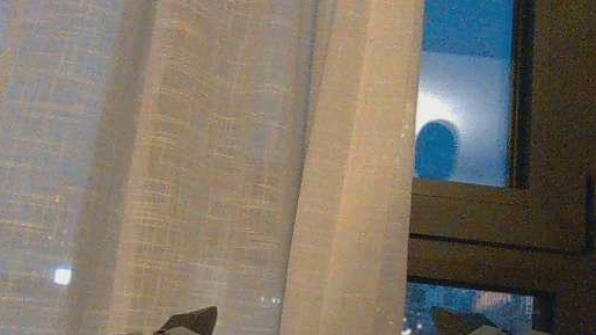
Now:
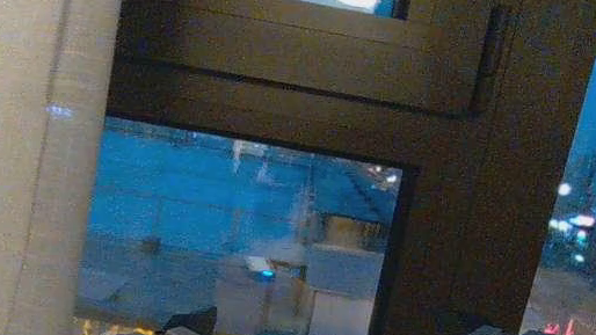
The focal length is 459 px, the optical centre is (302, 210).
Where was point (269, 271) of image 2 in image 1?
out of view
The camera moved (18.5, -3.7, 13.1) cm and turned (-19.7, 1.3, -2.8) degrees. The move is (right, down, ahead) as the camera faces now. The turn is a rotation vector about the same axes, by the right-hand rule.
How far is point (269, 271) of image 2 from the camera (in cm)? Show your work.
Same point in image 1: out of view, so can't triangulate
Depth ≈ 51.8 cm
